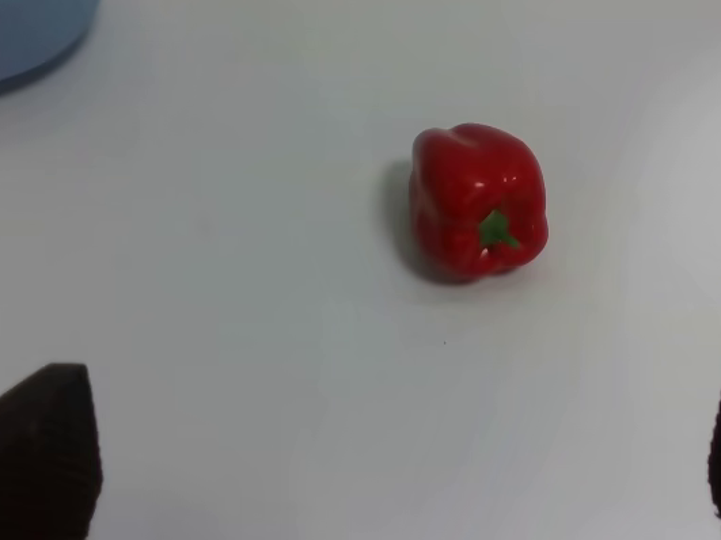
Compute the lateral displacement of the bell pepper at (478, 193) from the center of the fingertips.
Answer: Right 42 millimeters
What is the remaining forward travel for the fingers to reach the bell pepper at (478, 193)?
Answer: 292 millimeters
